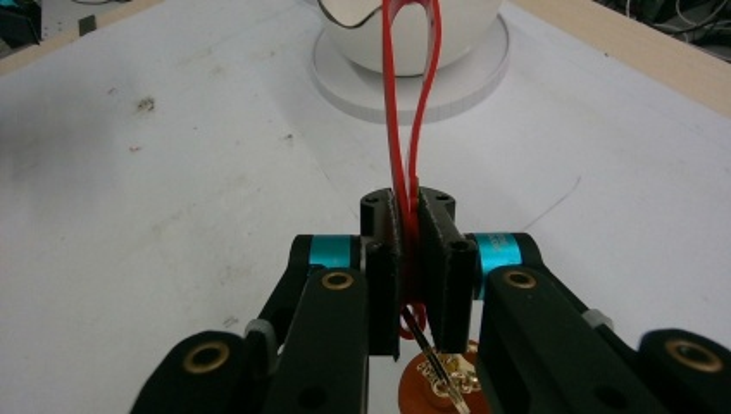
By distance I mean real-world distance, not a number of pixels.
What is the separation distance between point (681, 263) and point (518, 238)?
7.24 inches

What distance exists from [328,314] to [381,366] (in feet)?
0.496

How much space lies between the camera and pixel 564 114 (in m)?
0.270

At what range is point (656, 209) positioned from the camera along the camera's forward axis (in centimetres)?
22.2

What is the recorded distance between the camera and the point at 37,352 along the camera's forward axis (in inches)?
8.99

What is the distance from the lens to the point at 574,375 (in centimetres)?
4.9

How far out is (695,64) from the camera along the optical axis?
0.288 m

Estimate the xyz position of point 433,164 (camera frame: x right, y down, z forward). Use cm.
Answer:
(4.8, -2.9, 26.1)

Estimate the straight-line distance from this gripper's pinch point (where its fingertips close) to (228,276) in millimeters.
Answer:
161

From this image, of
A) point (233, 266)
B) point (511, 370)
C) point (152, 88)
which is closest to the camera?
point (511, 370)

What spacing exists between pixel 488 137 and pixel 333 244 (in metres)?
0.212

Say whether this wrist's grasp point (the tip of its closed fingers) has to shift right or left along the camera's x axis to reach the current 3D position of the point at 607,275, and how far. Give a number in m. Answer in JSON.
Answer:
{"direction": "right", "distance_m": 0.126}

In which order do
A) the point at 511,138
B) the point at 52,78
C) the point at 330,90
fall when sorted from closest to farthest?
the point at 511,138
the point at 330,90
the point at 52,78

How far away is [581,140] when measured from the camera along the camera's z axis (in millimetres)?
256

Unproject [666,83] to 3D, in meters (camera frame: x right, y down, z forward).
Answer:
(0.229, -0.093, 0.282)

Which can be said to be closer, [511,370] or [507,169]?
[511,370]

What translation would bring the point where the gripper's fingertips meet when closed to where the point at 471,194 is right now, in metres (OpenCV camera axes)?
(0.061, -0.015, 0.132)

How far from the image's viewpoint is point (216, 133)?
31.0 centimetres

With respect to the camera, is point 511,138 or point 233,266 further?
point 511,138

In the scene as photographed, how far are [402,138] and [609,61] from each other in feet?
0.580

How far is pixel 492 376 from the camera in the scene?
0.235ft

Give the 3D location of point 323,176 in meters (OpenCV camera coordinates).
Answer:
(-0.030, -0.021, 0.269)

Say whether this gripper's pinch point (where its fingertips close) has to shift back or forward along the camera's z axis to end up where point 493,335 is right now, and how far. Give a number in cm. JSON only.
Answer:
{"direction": "back", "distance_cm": 4.2}

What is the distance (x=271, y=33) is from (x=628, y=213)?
0.346m

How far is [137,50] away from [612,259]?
47.2 cm

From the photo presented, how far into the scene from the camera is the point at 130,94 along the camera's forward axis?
360 millimetres

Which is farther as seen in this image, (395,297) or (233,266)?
(233,266)
